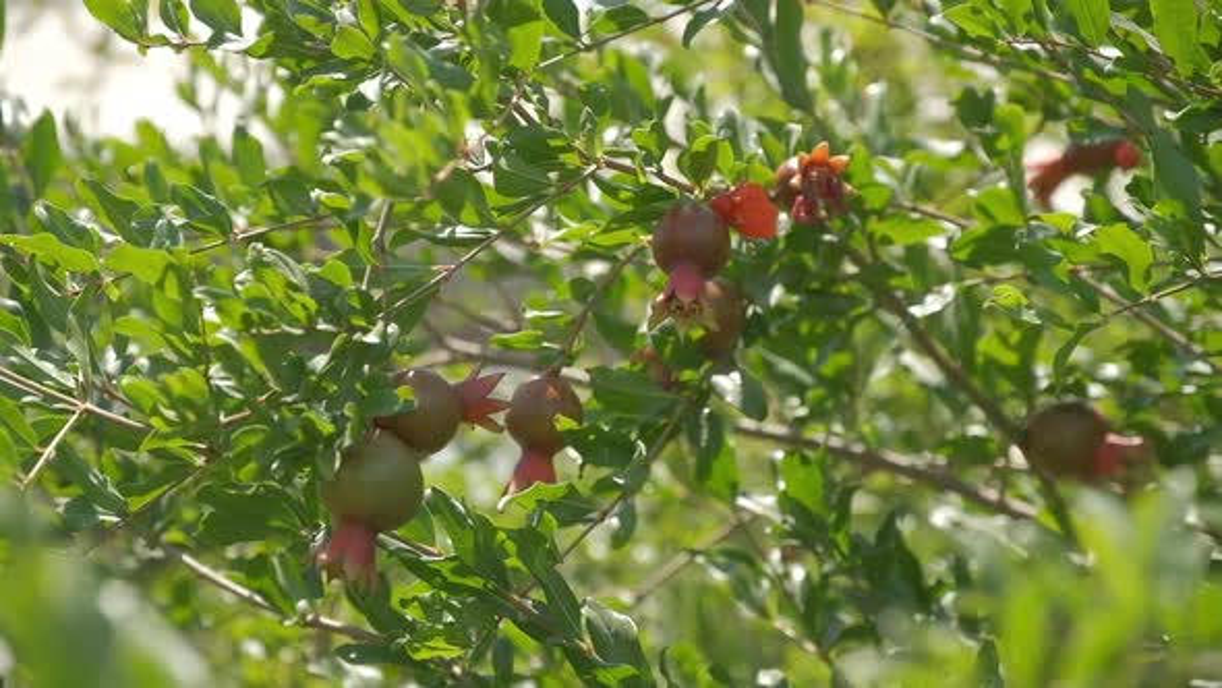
Between the brown branch located at <889, 467> and the unripe pomegranate located at <369, 504>, the nearer to the camera turns out to be the unripe pomegranate.
The distance of the small green leaf located at <42, 152> from the green leaf located at <713, 454> is about 35.7 cm.
The distance between the lens and the small green leaf located at <42, 152> is 107.7 cm.
Looking through the camera, point <313, 400> is about 86.6 cm away.
From the look of it, point <291, 446> is 85.4 cm from the camera.
